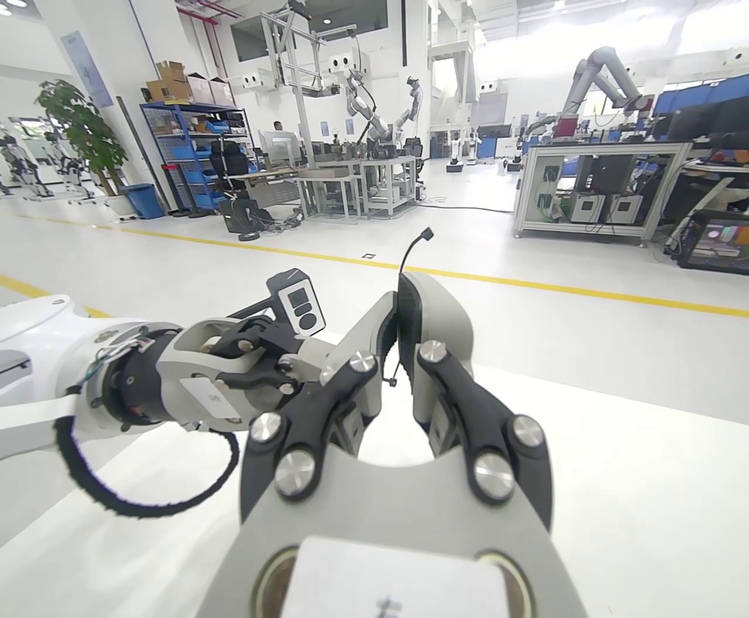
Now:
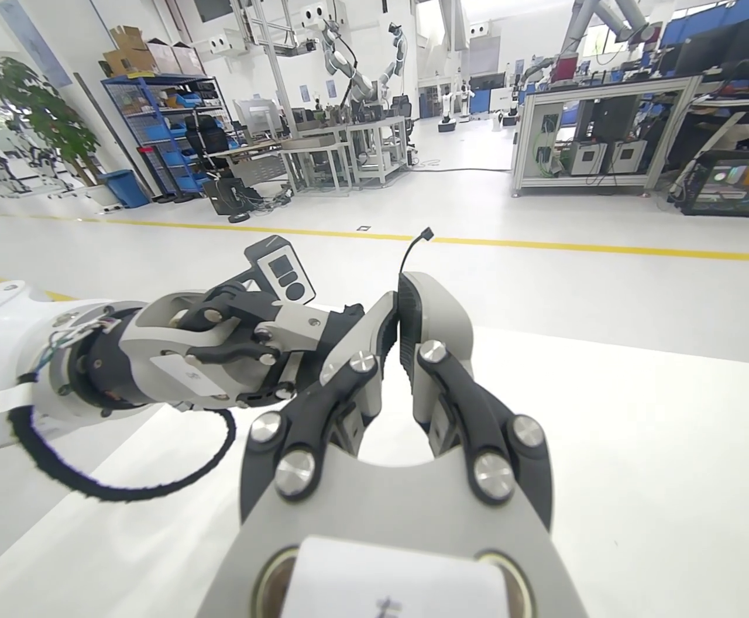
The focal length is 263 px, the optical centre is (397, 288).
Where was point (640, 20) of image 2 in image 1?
[634, 91]
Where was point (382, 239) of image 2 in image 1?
[386, 267]
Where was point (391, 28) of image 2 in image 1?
[409, 81]
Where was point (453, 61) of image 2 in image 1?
[463, 111]
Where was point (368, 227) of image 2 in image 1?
[374, 255]
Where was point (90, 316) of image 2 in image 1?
[128, 335]
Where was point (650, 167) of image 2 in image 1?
[646, 220]
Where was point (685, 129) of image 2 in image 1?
[678, 188]
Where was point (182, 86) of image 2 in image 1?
[213, 115]
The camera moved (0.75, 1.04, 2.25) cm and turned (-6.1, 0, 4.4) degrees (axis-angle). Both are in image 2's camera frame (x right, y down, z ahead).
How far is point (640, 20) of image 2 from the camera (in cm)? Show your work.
Same point in image 1: (634, 91)
Lens distortion: small
With the camera's turn undone = (634, 91) rotated by (6.1, 0, -4.4) degrees = (639, 23)
Shift in y = 23 - 20 = 3 px, too small to triangulate
Estimated depth: about 211.6 cm
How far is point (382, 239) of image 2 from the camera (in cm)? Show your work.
Same point in image 1: (386, 267)
Lens distortion: small
With the camera's turn undone = (386, 267) rotated by (6.1, 0, -4.4) degrees = (383, 239)
Shift in x = 383 - 382 = 1 px, too small to triangulate
Estimated depth: about 240.9 cm
